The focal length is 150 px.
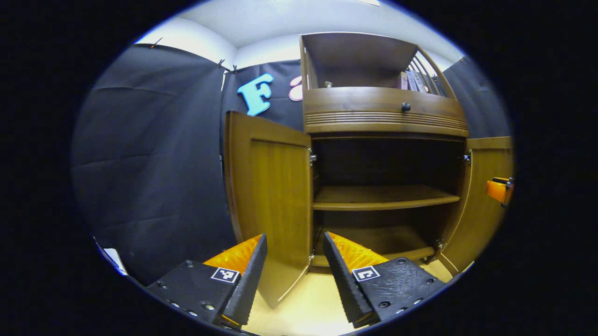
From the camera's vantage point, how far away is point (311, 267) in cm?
41.6

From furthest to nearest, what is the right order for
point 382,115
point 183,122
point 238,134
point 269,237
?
point 183,122, point 382,115, point 269,237, point 238,134

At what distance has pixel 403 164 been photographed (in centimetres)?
58.3

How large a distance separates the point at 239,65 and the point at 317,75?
0.633 m

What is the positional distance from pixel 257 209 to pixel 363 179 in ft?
1.902

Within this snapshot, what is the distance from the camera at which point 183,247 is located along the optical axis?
478 mm

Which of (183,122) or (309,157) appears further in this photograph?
(183,122)

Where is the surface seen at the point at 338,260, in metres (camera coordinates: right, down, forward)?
(0.029, 0.073, 0.084)

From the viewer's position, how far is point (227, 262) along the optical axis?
79mm

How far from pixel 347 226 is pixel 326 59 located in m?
0.969

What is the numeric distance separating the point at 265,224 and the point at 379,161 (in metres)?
0.608

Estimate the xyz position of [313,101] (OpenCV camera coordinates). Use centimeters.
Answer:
(4.0, -19.8, 34.4)

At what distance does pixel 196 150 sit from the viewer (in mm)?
613

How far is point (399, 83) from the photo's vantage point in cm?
44.1

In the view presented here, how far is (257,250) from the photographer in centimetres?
10.4

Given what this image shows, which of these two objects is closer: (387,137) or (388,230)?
(387,137)

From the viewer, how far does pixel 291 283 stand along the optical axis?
28.2 centimetres

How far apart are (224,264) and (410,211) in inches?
33.82

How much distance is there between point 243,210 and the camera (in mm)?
158

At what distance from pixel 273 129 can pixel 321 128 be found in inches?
6.81

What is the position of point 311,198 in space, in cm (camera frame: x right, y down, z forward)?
(3.7, 8.6, 38.1)

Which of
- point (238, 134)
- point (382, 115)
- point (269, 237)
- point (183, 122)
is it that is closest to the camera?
point (238, 134)

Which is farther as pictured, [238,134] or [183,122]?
[183,122]
